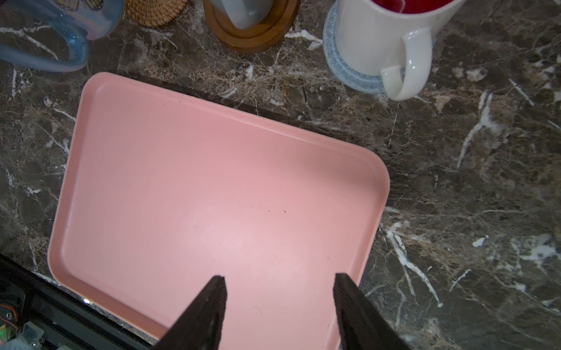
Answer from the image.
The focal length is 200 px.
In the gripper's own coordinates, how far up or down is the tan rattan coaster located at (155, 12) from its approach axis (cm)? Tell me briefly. Go 14.6 centimetres up.
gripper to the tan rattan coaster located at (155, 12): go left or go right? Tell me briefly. The answer is left.
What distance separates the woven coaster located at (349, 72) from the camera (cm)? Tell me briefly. The woven coaster located at (349, 72) sits about 19.9 centimetres away.
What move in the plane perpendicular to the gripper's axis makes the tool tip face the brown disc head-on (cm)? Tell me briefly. Jog 2.8 centimetres to the left and 11.4 centimetres up.
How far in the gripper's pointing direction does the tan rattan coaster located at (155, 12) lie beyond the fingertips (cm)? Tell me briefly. Roughly 24.0 centimetres ahead of the tips.
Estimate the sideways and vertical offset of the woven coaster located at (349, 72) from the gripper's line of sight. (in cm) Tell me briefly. I'd say 7.3 centimetres to the right and 8.4 centimetres up.
